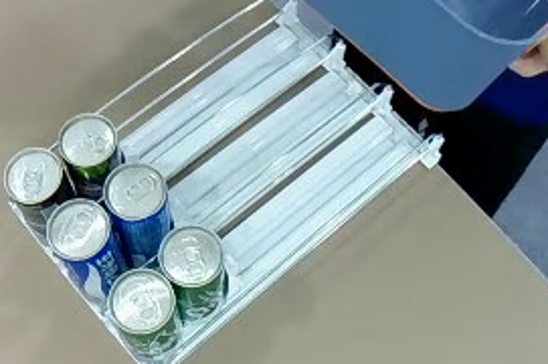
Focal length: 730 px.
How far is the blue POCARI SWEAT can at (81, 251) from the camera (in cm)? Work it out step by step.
True span ≈ 4.4 cm
Edge pixels: (66, 263), (110, 231)
Span in the image = sqrt((110 - 66)^2 + (263 - 231)^2) = 54 px
Depth = focal length * true span / span in the image = 730 * 4.4 / 54 = 59.5 cm
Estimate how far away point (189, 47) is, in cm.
78.5
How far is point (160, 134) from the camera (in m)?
0.742
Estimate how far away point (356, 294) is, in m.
0.711
